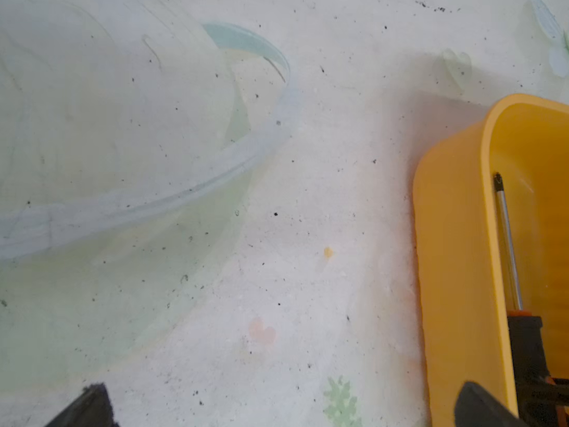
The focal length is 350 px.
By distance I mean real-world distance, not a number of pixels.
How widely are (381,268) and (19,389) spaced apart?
0.194 m

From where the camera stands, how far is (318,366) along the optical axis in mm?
201

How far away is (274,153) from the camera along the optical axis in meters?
0.209

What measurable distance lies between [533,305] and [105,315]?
311 millimetres

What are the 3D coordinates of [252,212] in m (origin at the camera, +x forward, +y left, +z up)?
(0.198, 0.018, 0.001)

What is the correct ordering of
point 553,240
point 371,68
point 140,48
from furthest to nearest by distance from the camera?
1. point 553,240
2. point 371,68
3. point 140,48

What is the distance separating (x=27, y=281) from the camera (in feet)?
0.497

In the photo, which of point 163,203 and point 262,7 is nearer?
point 163,203

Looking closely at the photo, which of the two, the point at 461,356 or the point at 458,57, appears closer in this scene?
the point at 461,356

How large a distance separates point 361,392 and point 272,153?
0.143 meters

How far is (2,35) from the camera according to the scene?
0.160 metres

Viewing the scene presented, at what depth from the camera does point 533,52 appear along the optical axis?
34.5cm

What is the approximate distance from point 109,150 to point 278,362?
13.5 centimetres

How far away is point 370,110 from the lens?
0.802 feet

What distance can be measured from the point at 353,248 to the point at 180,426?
13.0 cm

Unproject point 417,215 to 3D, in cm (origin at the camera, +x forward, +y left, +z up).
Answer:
(23.5, -9.0, -0.1)

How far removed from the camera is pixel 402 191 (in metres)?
0.245

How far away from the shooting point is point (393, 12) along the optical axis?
0.880ft

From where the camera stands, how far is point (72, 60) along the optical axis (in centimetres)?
17.1

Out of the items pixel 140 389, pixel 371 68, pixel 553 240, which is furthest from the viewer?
pixel 553 240

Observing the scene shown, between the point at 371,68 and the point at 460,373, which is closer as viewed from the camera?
the point at 460,373

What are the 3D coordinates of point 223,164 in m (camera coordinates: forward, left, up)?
(0.195, 0.034, 0.026)

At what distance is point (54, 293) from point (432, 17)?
31.8 cm
